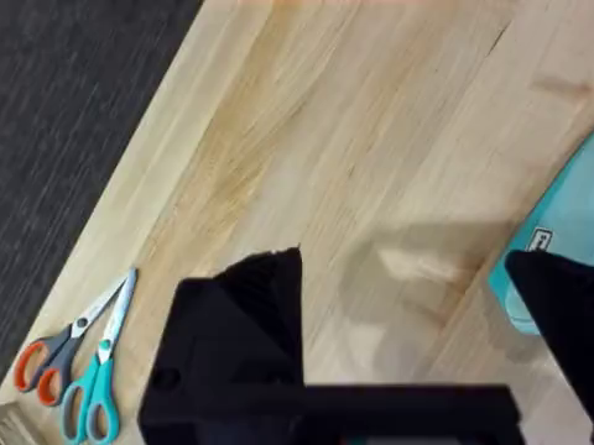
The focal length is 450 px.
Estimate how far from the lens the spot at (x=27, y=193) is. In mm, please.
1828 mm
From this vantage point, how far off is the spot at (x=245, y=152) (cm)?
48.3 cm
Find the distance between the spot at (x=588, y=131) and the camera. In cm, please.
36.8 cm
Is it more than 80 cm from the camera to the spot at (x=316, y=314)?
no
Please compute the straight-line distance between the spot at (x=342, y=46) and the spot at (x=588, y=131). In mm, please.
237 mm
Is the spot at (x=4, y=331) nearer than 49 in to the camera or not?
no
